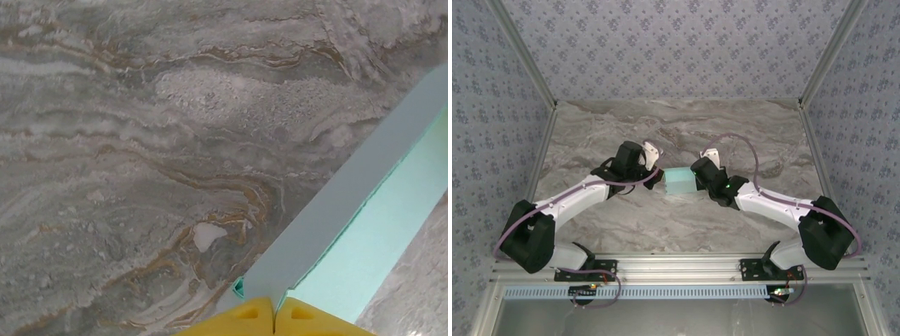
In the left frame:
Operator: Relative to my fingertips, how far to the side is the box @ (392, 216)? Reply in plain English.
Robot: The side-to-side move that centers the gripper on the box @ (392, 216) is 1.9 inches to the right.
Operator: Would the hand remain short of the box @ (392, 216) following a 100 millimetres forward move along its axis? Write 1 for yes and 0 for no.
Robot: 0
